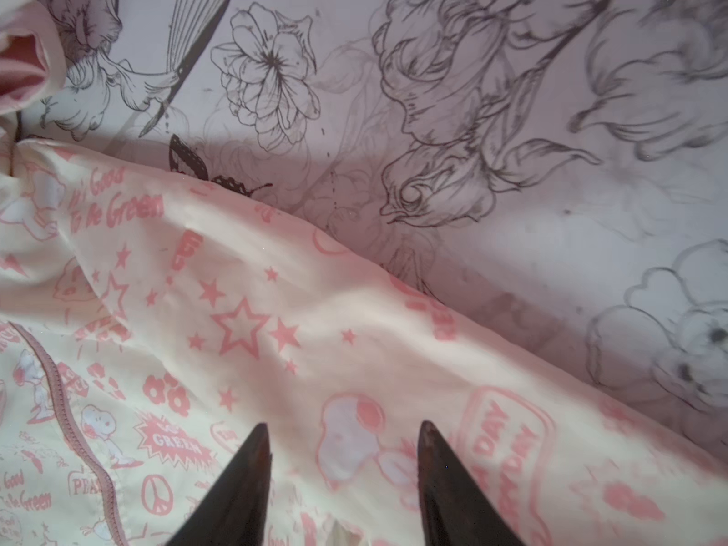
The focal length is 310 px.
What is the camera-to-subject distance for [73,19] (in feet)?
0.521

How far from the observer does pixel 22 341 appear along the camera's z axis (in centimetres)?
21.3

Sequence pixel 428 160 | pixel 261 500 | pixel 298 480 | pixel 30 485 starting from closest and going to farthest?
1. pixel 261 500
2. pixel 298 480
3. pixel 428 160
4. pixel 30 485

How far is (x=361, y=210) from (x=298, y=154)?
43 mm

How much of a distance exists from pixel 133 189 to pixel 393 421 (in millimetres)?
159

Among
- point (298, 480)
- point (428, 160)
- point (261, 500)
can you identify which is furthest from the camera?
point (428, 160)

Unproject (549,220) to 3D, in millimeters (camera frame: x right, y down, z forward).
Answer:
(83, -22, 143)

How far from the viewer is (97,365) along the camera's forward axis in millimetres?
178

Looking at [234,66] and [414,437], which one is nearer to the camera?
[414,437]

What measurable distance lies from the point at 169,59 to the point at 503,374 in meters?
0.215

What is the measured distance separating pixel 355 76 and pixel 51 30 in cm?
15.7

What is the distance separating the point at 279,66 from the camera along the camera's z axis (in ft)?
0.486

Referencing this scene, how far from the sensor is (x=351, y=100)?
14.6 centimetres

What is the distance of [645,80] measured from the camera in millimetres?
128

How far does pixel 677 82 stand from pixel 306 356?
0.177m

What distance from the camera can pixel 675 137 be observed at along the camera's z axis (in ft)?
0.427

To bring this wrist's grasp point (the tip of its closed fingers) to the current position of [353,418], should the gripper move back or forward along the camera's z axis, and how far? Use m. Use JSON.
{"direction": "forward", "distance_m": 0.027}

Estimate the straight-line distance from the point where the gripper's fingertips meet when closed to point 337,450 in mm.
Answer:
30

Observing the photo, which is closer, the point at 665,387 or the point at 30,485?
the point at 665,387

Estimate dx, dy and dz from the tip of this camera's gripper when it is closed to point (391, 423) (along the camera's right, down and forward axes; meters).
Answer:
(0.016, 0.006, 0.027)

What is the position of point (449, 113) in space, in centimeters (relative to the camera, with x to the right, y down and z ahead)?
(3.8, -6.8, 14.1)

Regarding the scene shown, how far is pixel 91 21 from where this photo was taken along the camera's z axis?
15.7 centimetres

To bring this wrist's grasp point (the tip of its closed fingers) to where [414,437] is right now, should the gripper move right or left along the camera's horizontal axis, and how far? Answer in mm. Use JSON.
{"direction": "right", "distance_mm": 25}

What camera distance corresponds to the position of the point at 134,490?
223 millimetres

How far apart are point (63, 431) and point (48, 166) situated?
7.27 inches

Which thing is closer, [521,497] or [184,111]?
[521,497]

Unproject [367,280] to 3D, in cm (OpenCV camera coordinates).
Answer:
(0.1, 0.3, 12.4)
